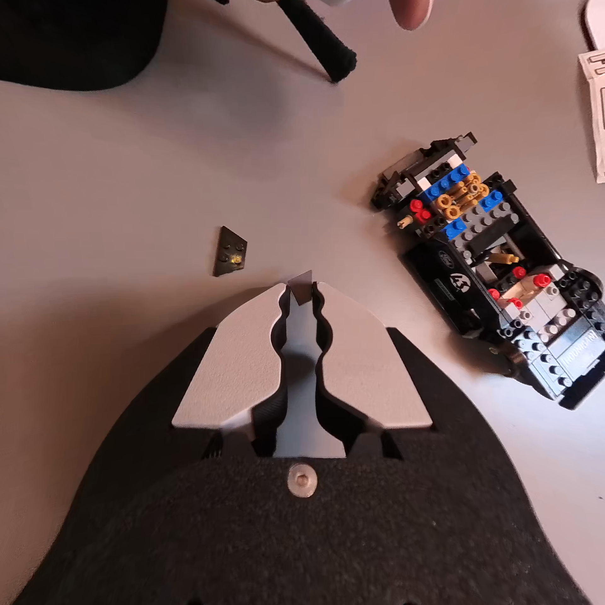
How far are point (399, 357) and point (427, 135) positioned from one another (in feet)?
0.57

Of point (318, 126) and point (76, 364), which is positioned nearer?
point (76, 364)

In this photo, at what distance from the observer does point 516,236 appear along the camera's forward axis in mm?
160

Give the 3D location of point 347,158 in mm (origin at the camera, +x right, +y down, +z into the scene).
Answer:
(30, -95, 169)

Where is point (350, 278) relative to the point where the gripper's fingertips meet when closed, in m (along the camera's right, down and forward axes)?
(0.031, -0.007, 0.017)

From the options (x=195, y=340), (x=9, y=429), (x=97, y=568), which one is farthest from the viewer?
(x=9, y=429)

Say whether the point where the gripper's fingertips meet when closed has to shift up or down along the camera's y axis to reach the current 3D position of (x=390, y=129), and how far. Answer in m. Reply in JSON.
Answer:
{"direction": "up", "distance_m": 0.111}

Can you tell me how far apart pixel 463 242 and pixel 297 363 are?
4.71 inches

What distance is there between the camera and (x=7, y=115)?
0.14 m

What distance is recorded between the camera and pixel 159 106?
0.514 feet

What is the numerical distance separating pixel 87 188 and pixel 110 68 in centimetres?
7.1

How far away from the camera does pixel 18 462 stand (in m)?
0.13

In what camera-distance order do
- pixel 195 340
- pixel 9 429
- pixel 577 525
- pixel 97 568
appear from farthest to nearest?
pixel 577 525, pixel 9 429, pixel 195 340, pixel 97 568

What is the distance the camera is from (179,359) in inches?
3.22

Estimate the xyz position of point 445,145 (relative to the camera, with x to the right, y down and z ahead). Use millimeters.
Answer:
(88, -97, 156)

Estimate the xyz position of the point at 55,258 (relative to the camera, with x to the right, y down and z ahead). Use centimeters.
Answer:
(-13.8, -2.5, 14.2)

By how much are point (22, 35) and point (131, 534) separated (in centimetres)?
23.2

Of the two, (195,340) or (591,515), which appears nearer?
(195,340)

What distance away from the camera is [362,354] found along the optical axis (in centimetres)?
8.4

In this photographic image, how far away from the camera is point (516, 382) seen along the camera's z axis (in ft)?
0.55

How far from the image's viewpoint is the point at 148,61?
0.16 meters

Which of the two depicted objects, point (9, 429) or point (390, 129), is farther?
point (390, 129)

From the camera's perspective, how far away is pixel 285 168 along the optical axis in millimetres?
163

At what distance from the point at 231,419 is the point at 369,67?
233 millimetres

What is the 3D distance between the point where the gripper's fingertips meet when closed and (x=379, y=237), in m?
0.07

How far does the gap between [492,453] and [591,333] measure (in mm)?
153

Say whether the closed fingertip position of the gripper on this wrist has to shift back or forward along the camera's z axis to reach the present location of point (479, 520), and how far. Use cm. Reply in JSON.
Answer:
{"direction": "back", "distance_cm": 10.0}
